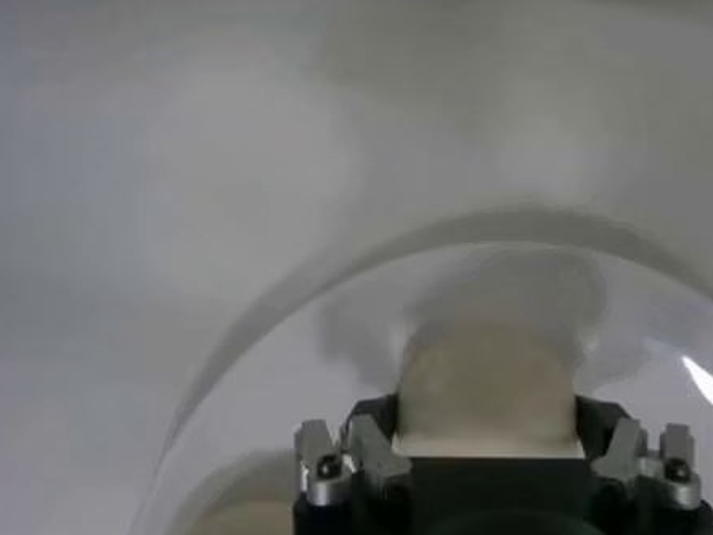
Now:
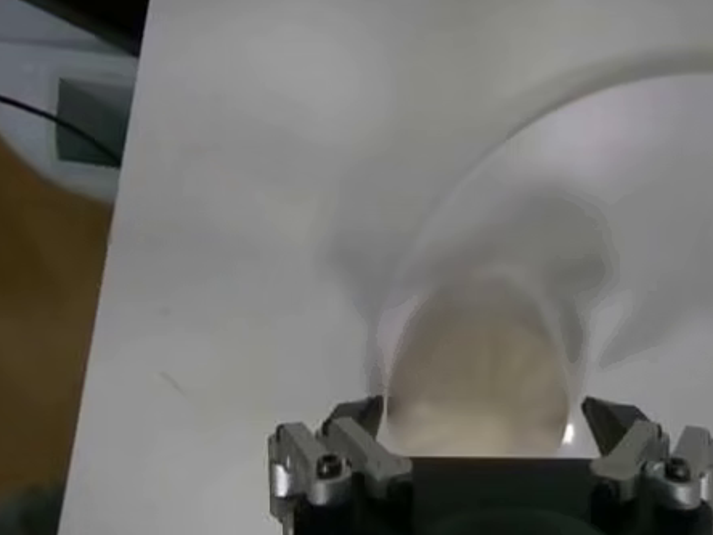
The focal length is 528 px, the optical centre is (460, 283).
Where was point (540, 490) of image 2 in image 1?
on the gripper
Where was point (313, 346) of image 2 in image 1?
[82, 518]
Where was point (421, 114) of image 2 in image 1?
[224, 258]
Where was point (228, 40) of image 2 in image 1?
[7, 167]
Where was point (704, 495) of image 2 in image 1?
on the gripper
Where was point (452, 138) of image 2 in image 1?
[256, 285]
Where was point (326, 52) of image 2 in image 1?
[122, 185]
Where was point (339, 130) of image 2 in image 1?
[130, 272]
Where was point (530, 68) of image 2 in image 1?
[346, 212]
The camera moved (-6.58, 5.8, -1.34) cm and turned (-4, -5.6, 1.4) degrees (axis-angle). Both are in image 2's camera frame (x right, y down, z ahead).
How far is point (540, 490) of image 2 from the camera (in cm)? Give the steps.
Match in image 1: it moves with the camera, so can't triangulate
Depth by eye ≈ 14.8 cm
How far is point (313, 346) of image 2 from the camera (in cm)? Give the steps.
Match in image 1: (82, 518)
Lens distortion: small
Corrected for the turn = (82, 518) rotated by (4, 5.6, -1.4) degrees = (169, 470)
Shift in x = 169 - 313 = -144 px
Pixels from centre = 169 - 460 = -291 px
Depth = (focal length * move right - pixels from centre * move ahead) / shift = (528 * (-6.58) - (-291) * (-1.34)) / (-144) = (-3474.24 - 389.94) / (-144) = -3864.18 / (-144) = 26.8 cm
